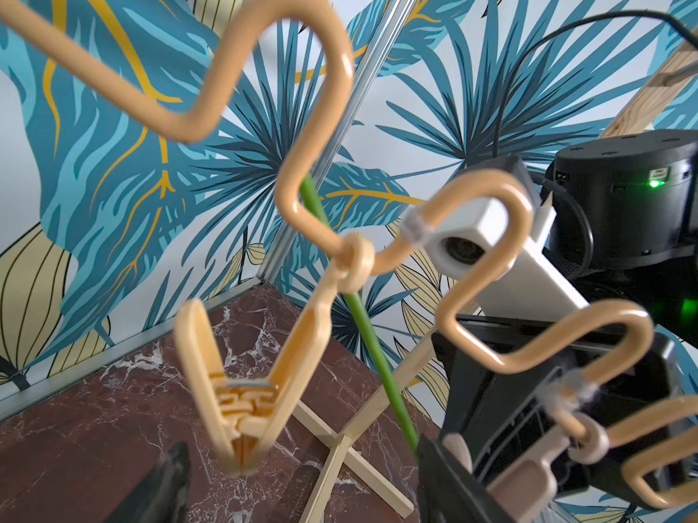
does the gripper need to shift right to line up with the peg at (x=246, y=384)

Nope

